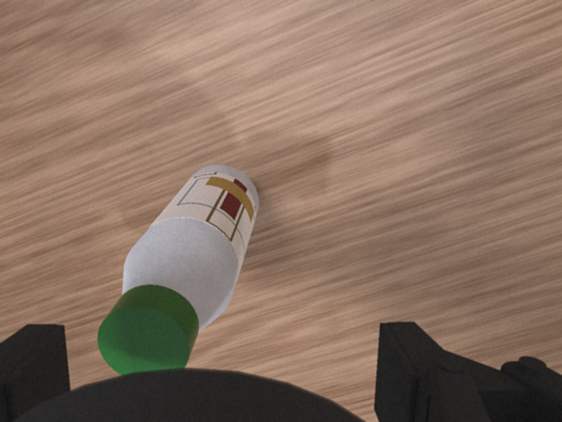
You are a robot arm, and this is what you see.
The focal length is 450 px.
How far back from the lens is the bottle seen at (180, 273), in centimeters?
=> Close to 15.8 centimeters.
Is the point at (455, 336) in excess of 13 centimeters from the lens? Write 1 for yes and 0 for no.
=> 1
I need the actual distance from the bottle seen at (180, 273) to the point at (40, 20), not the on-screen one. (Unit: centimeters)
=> Estimated: 17.0 centimeters.
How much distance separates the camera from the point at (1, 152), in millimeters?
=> That's 263 millimeters.
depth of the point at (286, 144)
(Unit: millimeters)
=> The camera is 251 millimeters from the point at (286, 144).
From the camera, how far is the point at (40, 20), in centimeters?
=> Close to 23.5 centimeters.
